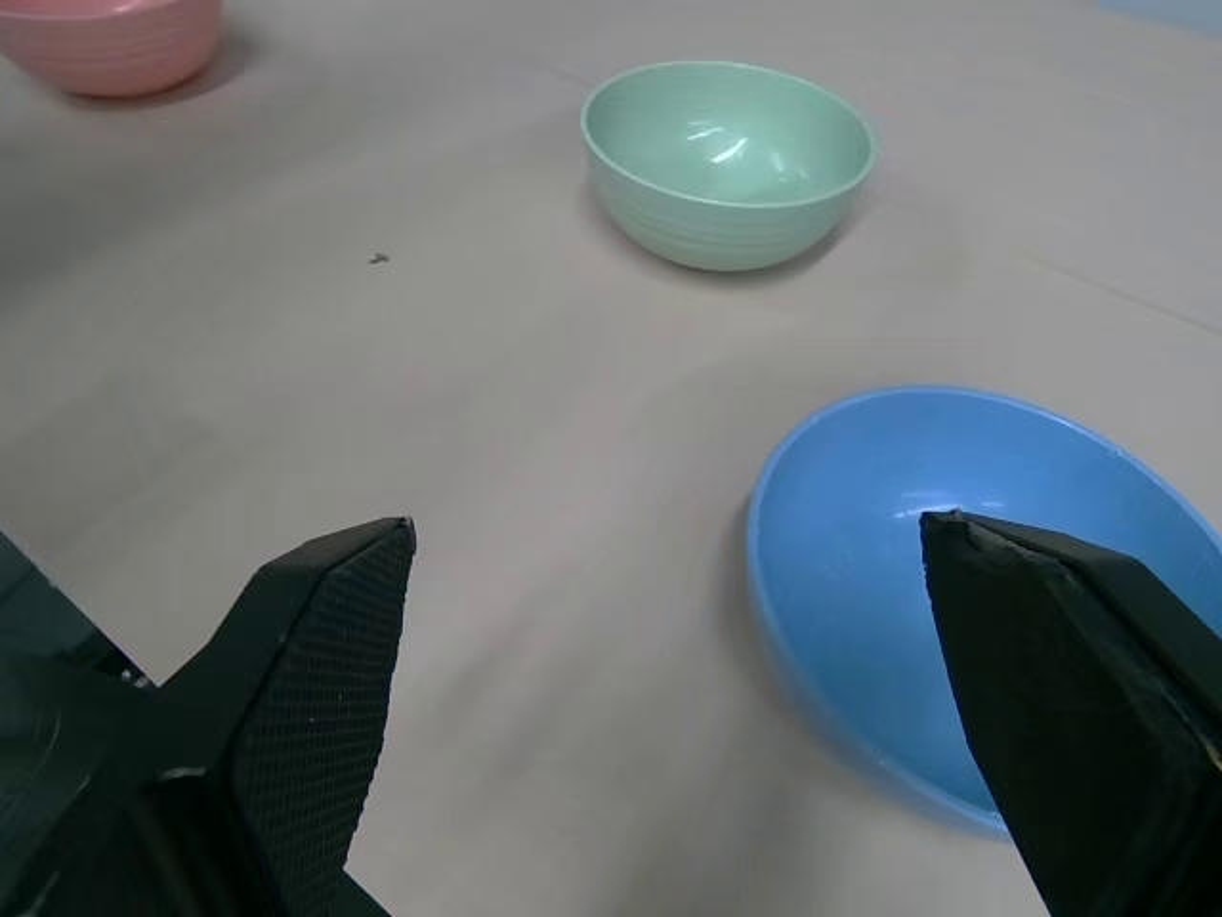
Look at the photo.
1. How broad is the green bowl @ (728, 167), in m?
0.127m, roughly.
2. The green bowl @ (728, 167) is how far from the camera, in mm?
About 388mm.
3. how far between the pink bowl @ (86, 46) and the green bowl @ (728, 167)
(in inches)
Straight line: 13.2in.
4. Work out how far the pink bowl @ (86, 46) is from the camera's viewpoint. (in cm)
About 38.2cm from the camera.
